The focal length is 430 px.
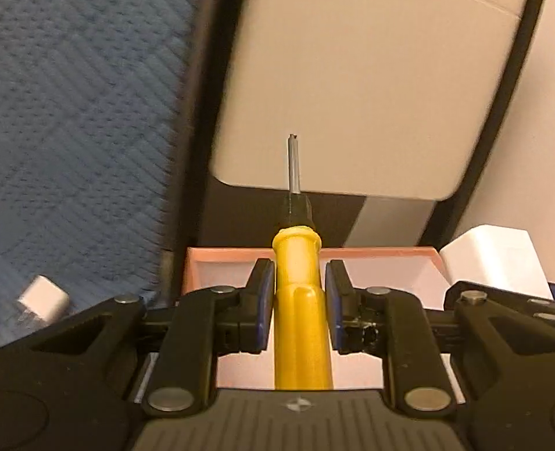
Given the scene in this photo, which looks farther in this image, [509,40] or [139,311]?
[509,40]

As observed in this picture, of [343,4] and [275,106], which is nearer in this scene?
[343,4]

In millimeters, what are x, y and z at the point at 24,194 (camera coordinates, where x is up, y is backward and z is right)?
(25, -402, -269)

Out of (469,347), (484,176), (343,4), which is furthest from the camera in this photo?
(484,176)

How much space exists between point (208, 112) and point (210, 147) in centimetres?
3.5

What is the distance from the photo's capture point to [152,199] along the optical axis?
43.3cm

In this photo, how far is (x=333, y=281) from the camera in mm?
130

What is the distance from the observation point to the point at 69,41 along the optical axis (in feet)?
1.080

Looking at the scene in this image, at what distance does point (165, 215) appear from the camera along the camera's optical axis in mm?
447

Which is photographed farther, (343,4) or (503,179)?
(503,179)

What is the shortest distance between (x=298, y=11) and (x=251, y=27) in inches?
1.69

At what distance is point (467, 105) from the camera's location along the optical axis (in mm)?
437

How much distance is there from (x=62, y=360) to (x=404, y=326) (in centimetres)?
6.9

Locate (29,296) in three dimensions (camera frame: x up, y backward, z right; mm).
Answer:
(-87, -426, -279)

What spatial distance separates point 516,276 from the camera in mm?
165

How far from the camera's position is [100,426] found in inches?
2.20

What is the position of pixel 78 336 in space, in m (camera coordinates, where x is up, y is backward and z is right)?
(-0.025, -0.085, -0.043)

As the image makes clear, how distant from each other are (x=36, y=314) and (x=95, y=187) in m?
0.162

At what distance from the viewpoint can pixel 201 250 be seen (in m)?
0.434

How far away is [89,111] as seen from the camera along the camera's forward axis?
14.55 inches

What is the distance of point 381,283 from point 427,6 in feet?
1.112

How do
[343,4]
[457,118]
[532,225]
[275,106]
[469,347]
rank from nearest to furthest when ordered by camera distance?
[469,347] → [343,4] → [275,106] → [457,118] → [532,225]

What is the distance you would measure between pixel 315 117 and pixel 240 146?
76 millimetres
